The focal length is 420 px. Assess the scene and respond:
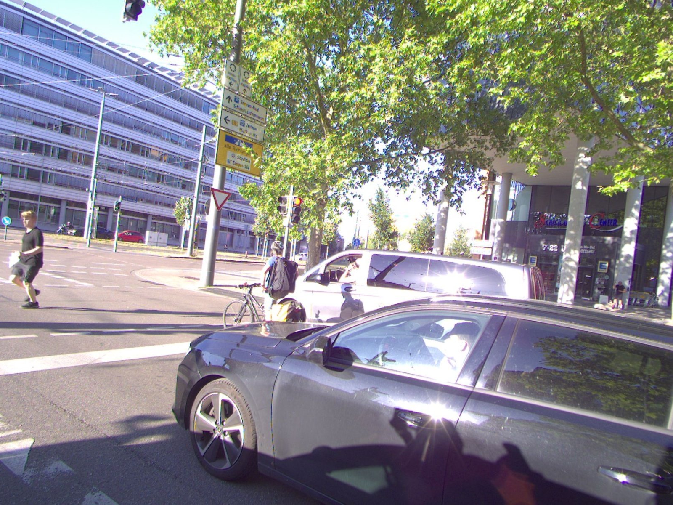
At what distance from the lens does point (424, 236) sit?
150 feet

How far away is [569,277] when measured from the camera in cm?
2262

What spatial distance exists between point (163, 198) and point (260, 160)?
2218 inches

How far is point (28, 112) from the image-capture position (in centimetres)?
5143

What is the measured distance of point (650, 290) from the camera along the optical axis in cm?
3250

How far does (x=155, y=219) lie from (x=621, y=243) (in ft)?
204

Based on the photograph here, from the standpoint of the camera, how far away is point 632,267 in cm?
2692

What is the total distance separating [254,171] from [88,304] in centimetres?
831

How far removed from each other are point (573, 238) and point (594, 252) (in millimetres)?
10434

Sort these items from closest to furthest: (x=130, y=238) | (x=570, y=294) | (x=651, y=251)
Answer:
(x=570, y=294) < (x=651, y=251) < (x=130, y=238)

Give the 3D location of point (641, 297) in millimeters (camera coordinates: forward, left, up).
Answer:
(30222, -22500, -3190)

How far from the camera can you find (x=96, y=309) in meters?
8.28

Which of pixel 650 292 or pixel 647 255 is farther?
pixel 647 255

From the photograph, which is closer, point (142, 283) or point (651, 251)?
point (142, 283)

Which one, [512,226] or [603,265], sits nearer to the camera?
[603,265]

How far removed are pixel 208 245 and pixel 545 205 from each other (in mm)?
55878

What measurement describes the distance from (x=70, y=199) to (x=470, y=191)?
53904 millimetres

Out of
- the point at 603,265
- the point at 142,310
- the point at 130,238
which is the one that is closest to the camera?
the point at 142,310

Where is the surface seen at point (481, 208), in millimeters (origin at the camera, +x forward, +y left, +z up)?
(39212, -13777, 4000)

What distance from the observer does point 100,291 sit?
35.8 ft

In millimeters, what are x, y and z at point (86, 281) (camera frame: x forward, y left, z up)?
(12579, 7517, -843)

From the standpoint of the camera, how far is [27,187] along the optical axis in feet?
170

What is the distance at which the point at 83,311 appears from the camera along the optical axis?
26.2ft
